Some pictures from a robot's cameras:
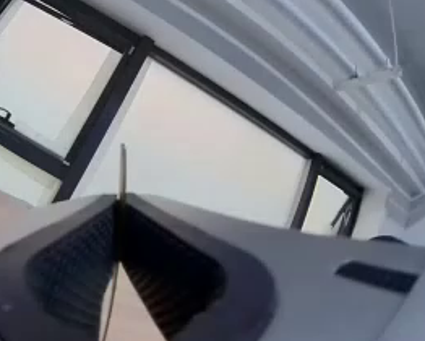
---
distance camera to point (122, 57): 117.2 cm
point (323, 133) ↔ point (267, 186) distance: 51.4 cm
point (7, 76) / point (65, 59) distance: 33.4 cm
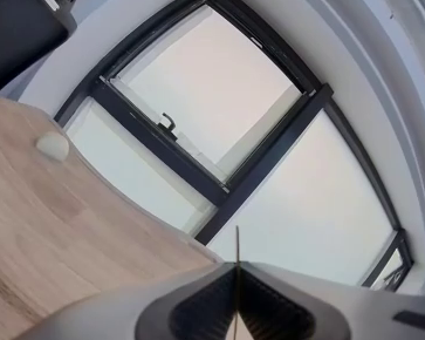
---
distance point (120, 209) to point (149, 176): 43.9 cm
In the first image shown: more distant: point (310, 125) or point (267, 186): point (267, 186)
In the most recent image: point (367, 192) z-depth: 104.0 cm
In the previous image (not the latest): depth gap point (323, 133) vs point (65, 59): 69.9 cm
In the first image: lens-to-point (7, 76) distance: 86.2 cm
